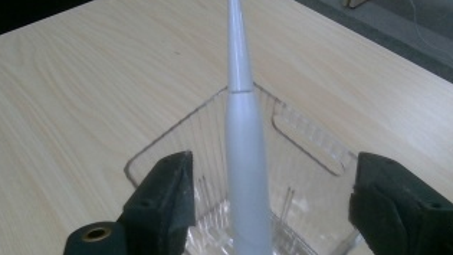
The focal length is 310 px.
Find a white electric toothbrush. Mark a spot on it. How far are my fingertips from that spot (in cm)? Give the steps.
Where the fingertips would meet: at (270, 170), depth ~ 11.2 cm
White electric toothbrush: at (246, 162), depth ~ 15.3 cm
Forward = object depth - fingertip depth = 15.3 - 11.2 = 4.1 cm
Right of the fingertips ~ -0.8 cm
Down from the fingertips ~ -0.2 cm
Distance = sqrt(forward**2 + right**2 + down**2) = sqrt(4.1**2 + (-0.8)**2 + (-0.2)**2) = 4.2 cm
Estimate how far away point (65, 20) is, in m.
0.430
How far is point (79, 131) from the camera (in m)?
0.315
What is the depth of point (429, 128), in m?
0.325
